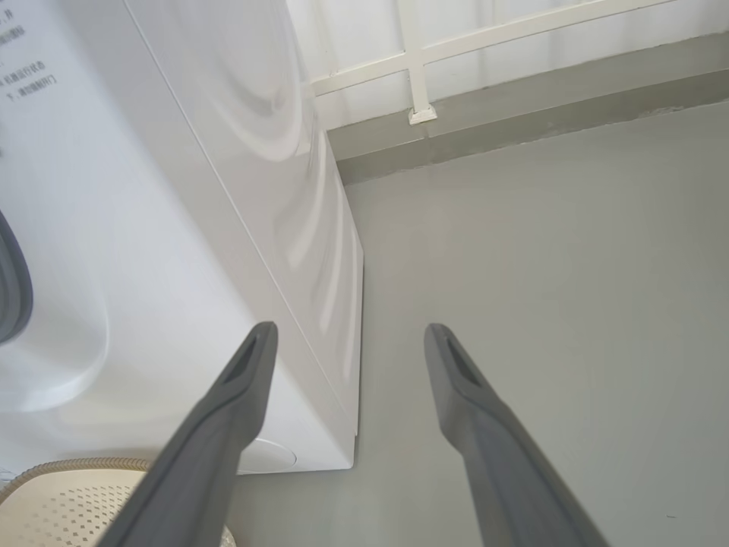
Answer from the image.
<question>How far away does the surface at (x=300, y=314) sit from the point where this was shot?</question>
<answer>35.4 centimeters</answer>
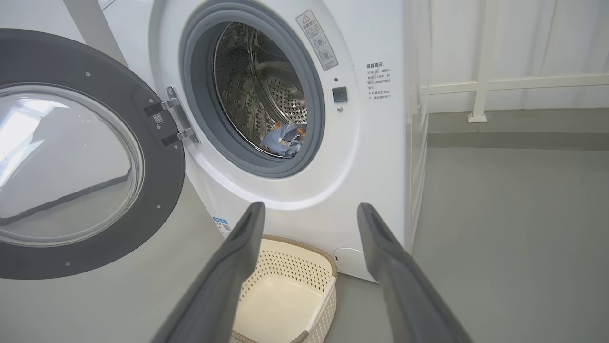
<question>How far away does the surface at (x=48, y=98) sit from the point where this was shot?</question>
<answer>38.7 centimeters</answer>
